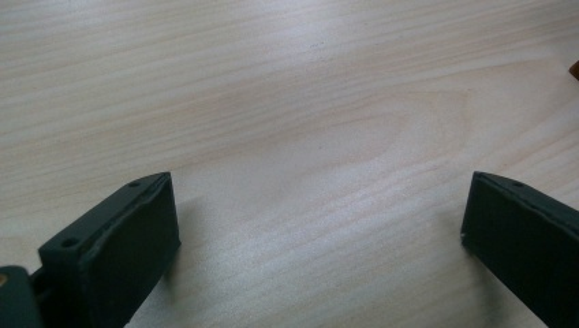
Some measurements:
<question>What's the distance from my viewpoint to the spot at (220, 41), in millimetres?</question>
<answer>139</answer>
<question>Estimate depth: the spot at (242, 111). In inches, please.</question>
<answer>4.8</answer>
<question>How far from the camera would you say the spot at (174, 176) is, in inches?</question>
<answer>4.2</answer>
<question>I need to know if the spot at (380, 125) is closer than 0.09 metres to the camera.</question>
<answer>no</answer>
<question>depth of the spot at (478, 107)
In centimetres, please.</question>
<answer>12.1</answer>
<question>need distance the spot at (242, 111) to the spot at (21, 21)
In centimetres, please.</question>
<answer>12.6</answer>
